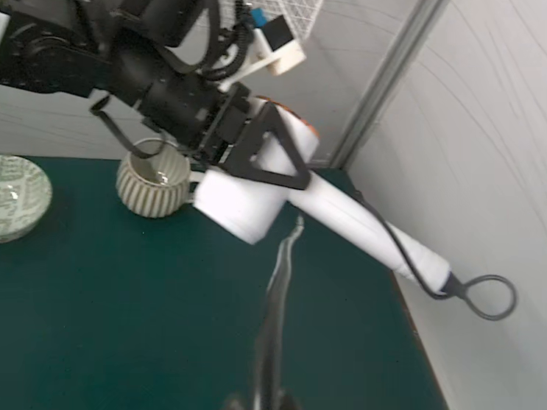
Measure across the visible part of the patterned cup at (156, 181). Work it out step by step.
Actual span ≈ 10.5 cm
Opposite edges: (125, 156), (183, 203)
Span in pixels = √((183 − 125)² + (203 − 156)²) = 75 px
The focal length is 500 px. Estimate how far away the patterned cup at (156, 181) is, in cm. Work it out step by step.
Depth = focal length × actual span ÷ span in pixels = 500 × 10.5 ÷ 75 = 70.0 cm
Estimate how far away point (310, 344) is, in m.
0.693
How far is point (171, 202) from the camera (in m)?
0.719
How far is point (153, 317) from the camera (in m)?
0.643
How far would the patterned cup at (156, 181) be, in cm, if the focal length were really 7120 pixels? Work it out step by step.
Depth = focal length × actual span ÷ span in pixels = 7120 × 10.5 ÷ 75 = 996.8 cm
